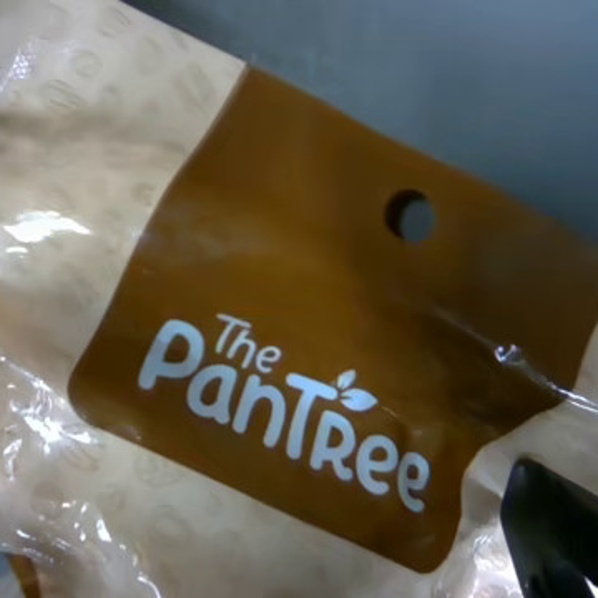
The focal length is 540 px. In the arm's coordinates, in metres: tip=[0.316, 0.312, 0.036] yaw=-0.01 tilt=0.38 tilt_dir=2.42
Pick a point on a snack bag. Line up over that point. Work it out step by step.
Snack bag: at (256, 381)
Going straight down, the gripper lands at: (231, 491)
Error right in the image: about 0.005 m
Error up in the image: about 0.023 m
Image right, in the arm's axes = (cos(yaw), sin(yaw)) = (cos(-0.01), sin(-0.01)) = (1.000, -0.010)
Image up, in the arm's axes = (-sin(yaw), cos(yaw)) = (0.010, 1.000)
Move = error right * image right + error up * image up = 0.005 * (1.000, -0.010) + 0.023 * (0.010, 1.000) = (0.005, 0.023) m
New position = tip + move = (0.316, 0.312) + (0.005, 0.023) = (0.321, 0.335) m
Distance to move = sqrt(0.005^2 + 0.023^2) = 0.024 m
Lined up before moving (within 0.02 m)? 0.024 >= 0.02, so no
